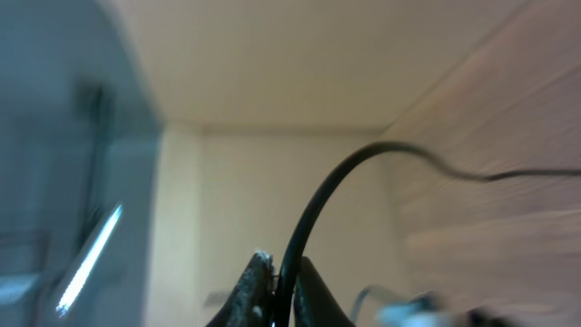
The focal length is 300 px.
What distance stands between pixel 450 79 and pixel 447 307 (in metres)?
0.60

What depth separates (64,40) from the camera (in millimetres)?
2491

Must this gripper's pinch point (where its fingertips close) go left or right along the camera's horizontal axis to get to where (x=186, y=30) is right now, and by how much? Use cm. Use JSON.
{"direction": "left", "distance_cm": 18.8}

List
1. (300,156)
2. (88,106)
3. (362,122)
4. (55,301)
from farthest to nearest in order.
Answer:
(88,106), (55,301), (300,156), (362,122)

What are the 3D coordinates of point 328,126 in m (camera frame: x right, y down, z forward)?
(0.136, -0.119, 0.995)

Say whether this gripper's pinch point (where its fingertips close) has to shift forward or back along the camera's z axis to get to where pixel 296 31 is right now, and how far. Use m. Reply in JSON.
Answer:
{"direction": "forward", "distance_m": 0.476}

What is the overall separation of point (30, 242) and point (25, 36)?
1.96 metres

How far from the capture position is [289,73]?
69.5 centimetres

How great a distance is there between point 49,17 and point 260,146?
7.745 ft

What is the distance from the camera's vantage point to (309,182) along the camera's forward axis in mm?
1039

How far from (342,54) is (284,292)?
647mm

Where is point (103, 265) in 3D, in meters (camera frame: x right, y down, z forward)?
(-2.048, 1.153, 3.252)

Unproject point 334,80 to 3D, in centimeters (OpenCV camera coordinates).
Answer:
(11.8, -20.6, 74.1)

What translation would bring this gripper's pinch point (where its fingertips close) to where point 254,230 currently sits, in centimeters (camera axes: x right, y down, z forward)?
(-10.7, 18.5, 85.9)

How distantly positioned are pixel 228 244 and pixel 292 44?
0.63 meters

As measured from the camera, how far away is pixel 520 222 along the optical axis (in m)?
0.57

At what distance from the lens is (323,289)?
71mm

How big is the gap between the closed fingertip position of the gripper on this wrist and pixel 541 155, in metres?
0.63

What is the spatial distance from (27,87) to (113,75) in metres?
0.83

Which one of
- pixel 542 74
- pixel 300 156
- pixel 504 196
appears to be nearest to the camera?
pixel 542 74

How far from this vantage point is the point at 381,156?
1110 mm

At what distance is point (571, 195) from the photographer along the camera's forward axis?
1.583 ft

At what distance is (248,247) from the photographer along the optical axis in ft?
3.06

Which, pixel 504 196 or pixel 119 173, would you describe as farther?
pixel 119 173

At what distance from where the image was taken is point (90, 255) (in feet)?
8.88

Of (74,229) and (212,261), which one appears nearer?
(212,261)
